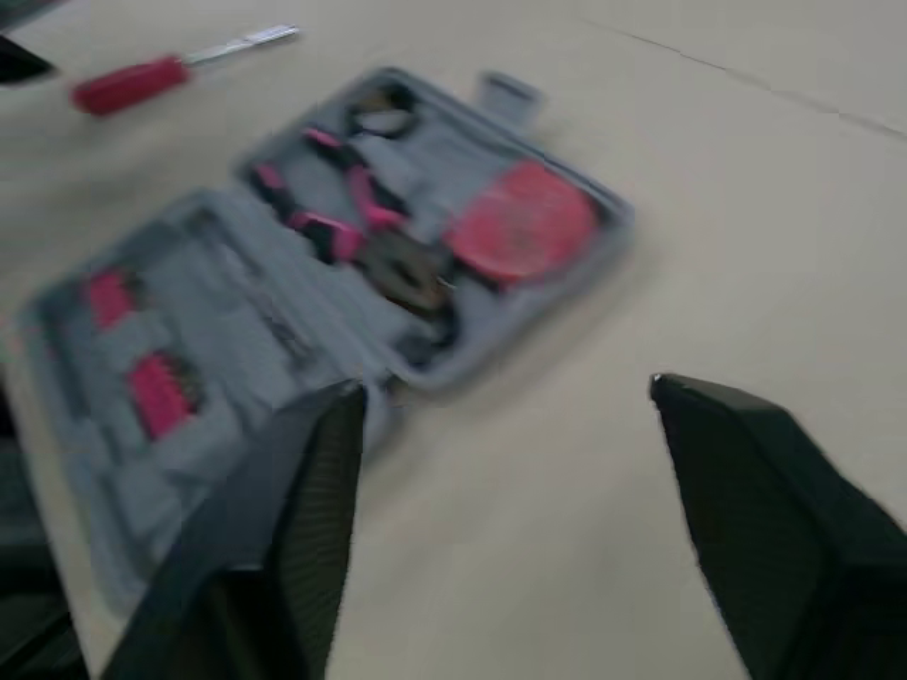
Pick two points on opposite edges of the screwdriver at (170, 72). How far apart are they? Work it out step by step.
Real size ≈ 17.9 cm
Edge pixels: (76, 104), (298, 30)
Size in pixels = √((298 - 76)² + (104 - 30)²) = 234 px
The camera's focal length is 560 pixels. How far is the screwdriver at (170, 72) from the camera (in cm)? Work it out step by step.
Depth = focal length × real size / size in pixels = 560 × 17.9 / 234 = 42.8 cm
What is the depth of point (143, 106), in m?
0.410
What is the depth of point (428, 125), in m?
0.294
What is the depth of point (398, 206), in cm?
26.9
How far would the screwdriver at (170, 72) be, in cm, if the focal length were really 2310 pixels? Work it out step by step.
Depth = focal length × real size / size in pixels = 2310 × 17.9 / 234 = 176.7 cm
